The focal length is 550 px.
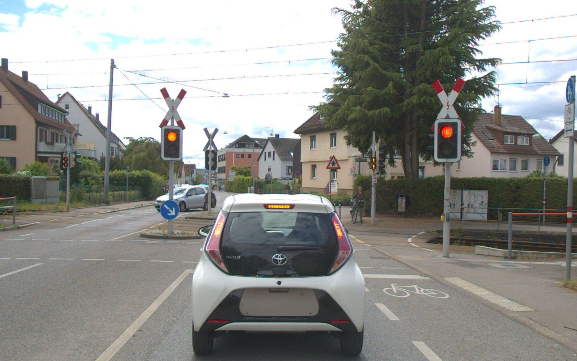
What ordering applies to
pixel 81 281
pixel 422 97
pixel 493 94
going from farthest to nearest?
1. pixel 493 94
2. pixel 422 97
3. pixel 81 281

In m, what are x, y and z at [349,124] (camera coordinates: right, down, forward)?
(3.02, -2.66, 27.66)

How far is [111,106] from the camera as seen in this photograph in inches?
1566

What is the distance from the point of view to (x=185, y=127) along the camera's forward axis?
17.4 meters

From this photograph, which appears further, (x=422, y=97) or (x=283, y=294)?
(x=422, y=97)

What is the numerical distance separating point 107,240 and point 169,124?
3.74 m

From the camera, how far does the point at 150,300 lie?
765cm

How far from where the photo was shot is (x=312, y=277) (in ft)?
16.2

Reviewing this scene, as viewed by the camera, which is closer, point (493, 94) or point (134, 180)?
point (493, 94)

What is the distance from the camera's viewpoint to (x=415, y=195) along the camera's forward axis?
28.0 metres

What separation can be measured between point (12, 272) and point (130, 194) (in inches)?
1563

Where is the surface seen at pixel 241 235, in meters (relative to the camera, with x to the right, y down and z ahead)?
(-0.43, 0.48, 5.04)

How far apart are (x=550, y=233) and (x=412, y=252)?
10.2 m

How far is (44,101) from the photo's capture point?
57995 millimetres

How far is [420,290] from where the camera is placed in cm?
881

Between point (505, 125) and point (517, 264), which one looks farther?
point (505, 125)

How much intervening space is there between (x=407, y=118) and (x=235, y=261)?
80.4ft

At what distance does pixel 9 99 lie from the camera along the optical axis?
52711 millimetres

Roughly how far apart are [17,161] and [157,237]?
140 feet

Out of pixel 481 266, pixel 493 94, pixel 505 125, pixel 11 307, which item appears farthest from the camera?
pixel 505 125

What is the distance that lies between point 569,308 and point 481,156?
54475mm

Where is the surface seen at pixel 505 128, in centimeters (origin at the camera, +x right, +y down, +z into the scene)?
(2350, -532, 6074)

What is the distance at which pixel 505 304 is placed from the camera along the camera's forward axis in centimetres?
778
